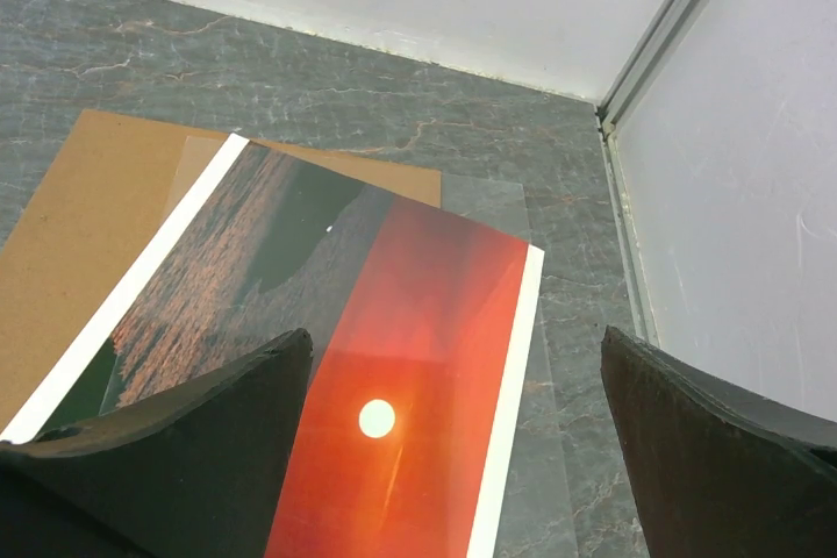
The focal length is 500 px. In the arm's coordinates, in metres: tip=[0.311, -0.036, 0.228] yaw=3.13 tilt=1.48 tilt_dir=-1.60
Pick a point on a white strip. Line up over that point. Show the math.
White strip: at (37, 409)
Spot straight below the gripper: (371, 486)
Error right in the picture ≈ -0.202 m
Error up in the picture ≈ 0.032 m
Picture right, in the arm's axes = (cos(yaw), sin(yaw)) = (cos(3.13), sin(3.13)) = (-1.000, 0.012)
Picture up, in the arm's axes = (-sin(yaw), cos(yaw)) = (-0.012, -1.000)
Move = error right × picture right + error up × picture up = -0.202 × (-1.000, 0.012) + 0.032 × (-0.012, -1.000) = (0.202, -0.034) m
New position = tip + move = (0.311, -0.036) + (0.202, -0.034) = (0.513, -0.070) m
Length of the move = √(0.202² + (-0.034)²) = 0.205 m
Already lined up (within 0.02 m)? 0.205 ≥ 0.02, so no
